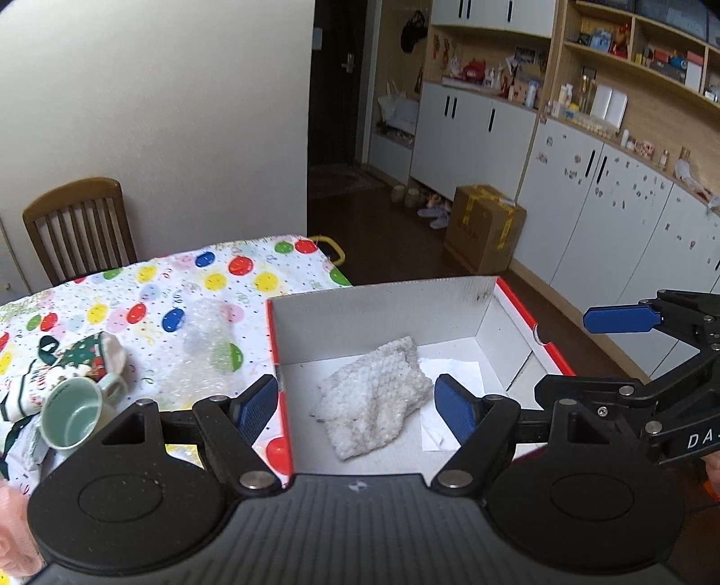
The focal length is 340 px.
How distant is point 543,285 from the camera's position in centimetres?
175.6

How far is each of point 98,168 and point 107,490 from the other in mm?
1260

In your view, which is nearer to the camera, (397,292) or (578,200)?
(397,292)

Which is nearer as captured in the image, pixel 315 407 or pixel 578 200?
pixel 315 407

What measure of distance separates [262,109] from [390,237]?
4.126 feet

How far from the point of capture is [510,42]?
1576 mm

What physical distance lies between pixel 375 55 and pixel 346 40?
0.291m

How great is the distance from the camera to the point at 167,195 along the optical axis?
3.469 ft

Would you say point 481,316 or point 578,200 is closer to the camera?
point 481,316

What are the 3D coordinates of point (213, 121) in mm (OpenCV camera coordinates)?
(-504, -626, 987)

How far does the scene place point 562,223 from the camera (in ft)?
5.020

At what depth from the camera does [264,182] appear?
124.2 centimetres

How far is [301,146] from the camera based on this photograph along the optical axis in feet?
4.003

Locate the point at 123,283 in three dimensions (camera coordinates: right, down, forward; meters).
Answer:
(-0.406, -0.029, 0.484)

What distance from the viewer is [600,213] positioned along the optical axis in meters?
1.312

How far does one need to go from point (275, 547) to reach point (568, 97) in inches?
82.95

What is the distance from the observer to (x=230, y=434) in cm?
7.7

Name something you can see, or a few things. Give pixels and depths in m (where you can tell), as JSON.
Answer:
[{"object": "tipped mint mug", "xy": [74, 416]}, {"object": "balloon-print cloth", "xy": [180, 279], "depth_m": 0.499}, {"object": "fluffy white sock", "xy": [376, 396], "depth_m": 0.355}]
